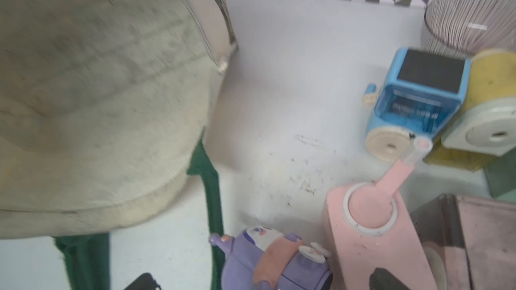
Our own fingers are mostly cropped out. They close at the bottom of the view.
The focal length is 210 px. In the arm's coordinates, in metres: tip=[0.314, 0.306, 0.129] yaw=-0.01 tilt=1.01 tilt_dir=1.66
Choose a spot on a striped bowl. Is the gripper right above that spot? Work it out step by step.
Striped bowl: pixel (476, 21)
Spot straight below the gripper: (257, 283)
Error right in the image: about 0.273 m
Error up in the image: about 0.264 m
Image right, in the arm's axes = (cos(yaw), sin(yaw)) = (cos(-0.01), sin(-0.01)) = (1.000, -0.010)
Image up, in the arm's axes = (-sin(yaw), cos(yaw)) = (0.010, 1.000)
Move = error right * image right + error up * image up = 0.273 * (1.000, -0.010) + 0.264 * (0.010, 1.000) = (0.276, 0.261) m
Goal = tip + move = (0.314, 0.306) + (0.276, 0.261) = (0.590, 0.567) m
Length of the move = sqrt(0.276^2 + 0.261^2) = 0.380 m
Lined up (within 0.02 m)? 0.380 >= 0.02, so no
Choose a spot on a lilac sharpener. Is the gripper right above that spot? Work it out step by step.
Lilac sharpener: pixel (273, 280)
Spot straight below the gripper: (257, 283)
Error right in the image: about 0.009 m
Error up in the image: about 0.002 m
Image right, in the arm's axes = (cos(yaw), sin(yaw)) = (cos(-0.01), sin(-0.01)) = (1.000, -0.010)
Image up, in the arm's axes = (-sin(yaw), cos(yaw)) = (0.010, 1.000)
Move = error right * image right + error up * image up = 0.009 * (1.000, -0.010) + 0.002 * (0.010, 1.000) = (0.009, 0.002) m
Goal = tip + move = (0.314, 0.306) + (0.009, 0.002) = (0.323, 0.308) m
Length of the move = sqrt(0.009^2 + 0.002^2) = 0.009 m
Lined up (within 0.02 m)? 0.009 < 0.02, so yes
